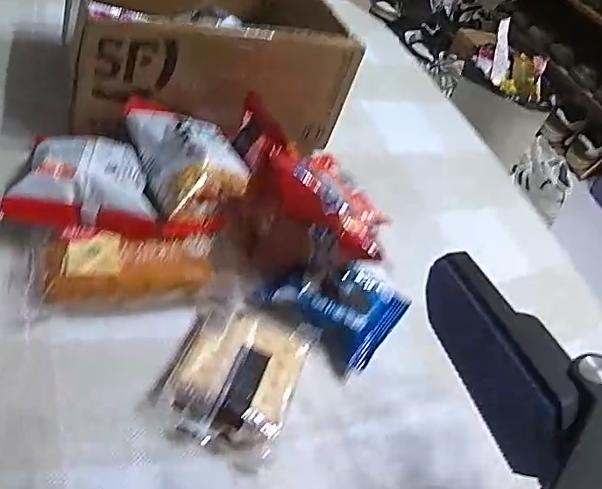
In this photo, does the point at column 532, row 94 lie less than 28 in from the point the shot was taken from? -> nope
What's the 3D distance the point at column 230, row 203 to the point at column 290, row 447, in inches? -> Best guess: 6.5 in.
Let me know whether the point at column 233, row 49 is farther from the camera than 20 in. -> nope
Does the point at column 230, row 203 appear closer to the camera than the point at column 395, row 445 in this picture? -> nope
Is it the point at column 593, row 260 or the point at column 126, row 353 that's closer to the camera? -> Pretty sure it's the point at column 126, row 353.
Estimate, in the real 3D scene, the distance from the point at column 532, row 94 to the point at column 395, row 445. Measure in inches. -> I get 50.5 in.
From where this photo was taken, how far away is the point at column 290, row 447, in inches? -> The point at column 290, row 447 sits about 11.3 in away.
